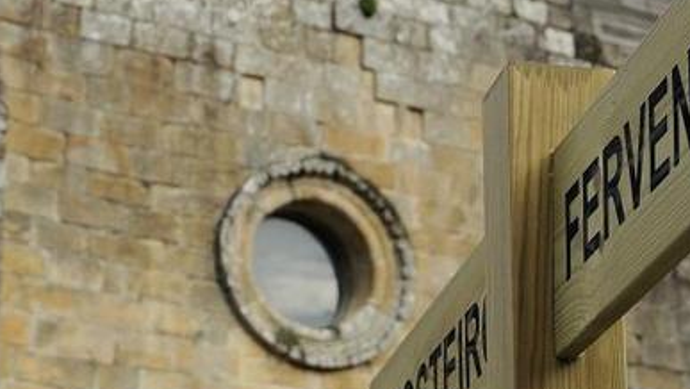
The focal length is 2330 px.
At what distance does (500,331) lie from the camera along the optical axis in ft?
11.6

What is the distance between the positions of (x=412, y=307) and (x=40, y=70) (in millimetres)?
2812

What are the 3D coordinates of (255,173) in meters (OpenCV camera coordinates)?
(-0.56, -0.13, 14.63)

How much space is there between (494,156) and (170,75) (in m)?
11.1

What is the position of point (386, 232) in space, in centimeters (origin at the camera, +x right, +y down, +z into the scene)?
(26, 25, 1499)

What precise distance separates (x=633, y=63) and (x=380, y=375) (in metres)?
1.38

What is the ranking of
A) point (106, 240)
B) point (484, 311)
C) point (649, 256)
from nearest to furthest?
point (649, 256) → point (484, 311) → point (106, 240)

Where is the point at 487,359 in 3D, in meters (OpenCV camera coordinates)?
(0.22, 0.26, 3.67)

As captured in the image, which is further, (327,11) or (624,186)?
(327,11)

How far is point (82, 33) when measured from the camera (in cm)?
1443

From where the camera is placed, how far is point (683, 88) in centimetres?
316

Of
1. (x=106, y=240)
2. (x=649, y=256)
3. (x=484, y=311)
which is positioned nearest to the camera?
(x=649, y=256)

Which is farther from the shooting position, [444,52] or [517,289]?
[444,52]

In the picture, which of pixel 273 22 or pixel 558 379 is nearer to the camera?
pixel 558 379

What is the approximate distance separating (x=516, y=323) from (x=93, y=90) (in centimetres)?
1103

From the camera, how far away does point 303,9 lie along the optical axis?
1526cm

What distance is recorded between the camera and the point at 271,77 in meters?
14.9

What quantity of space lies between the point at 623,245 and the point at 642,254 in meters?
0.06

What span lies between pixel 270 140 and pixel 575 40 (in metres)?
2.76

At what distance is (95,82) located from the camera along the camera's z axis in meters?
14.3

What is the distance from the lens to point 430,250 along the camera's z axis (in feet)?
49.6

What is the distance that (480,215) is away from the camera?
15132 mm

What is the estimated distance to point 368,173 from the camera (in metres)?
15.0
